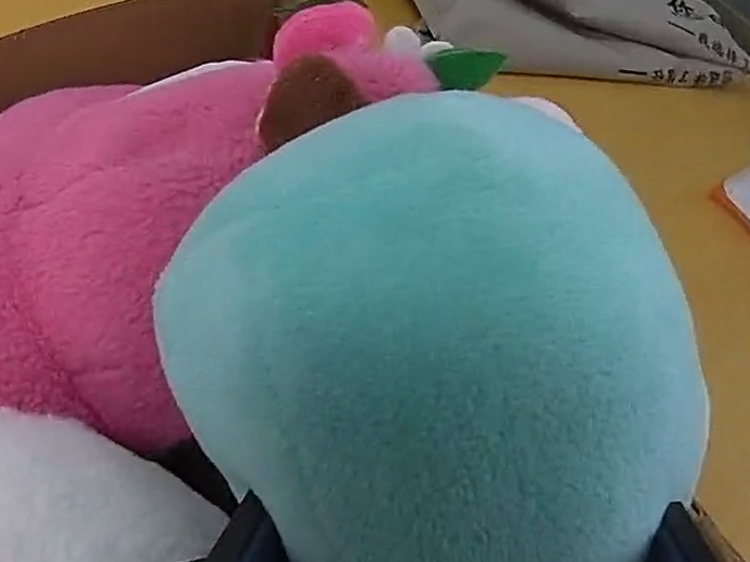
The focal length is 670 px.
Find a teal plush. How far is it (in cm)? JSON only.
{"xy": [421, 330], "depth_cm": 9.0}
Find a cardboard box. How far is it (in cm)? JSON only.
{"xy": [110, 53], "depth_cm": 23.3}
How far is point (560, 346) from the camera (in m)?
0.092
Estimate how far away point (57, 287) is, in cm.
13.2
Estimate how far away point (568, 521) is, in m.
0.091
